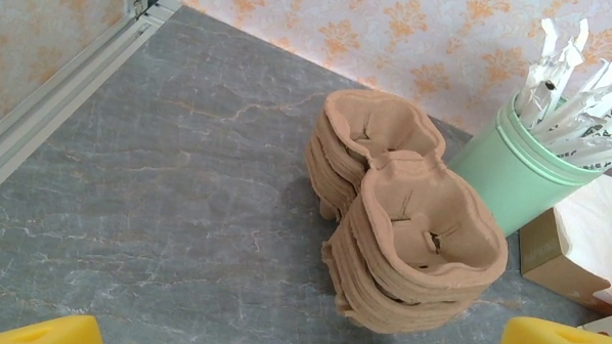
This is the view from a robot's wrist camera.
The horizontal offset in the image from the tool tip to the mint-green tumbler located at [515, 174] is 19.6 centimeters to the right.
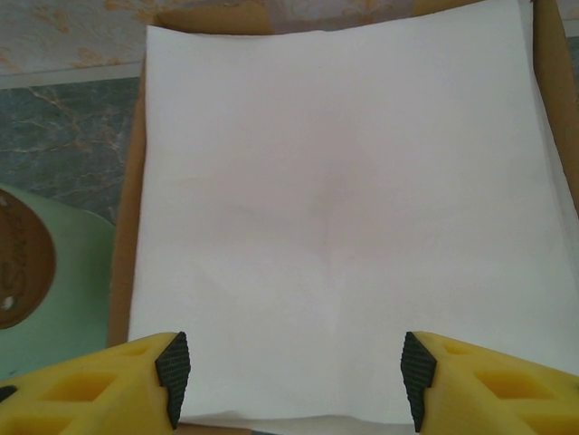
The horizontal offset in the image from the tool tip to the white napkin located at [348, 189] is 2.7 centimeters to the right.
